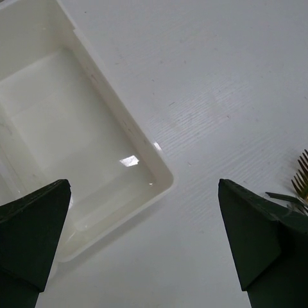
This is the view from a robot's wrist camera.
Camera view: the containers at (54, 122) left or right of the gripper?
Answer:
left
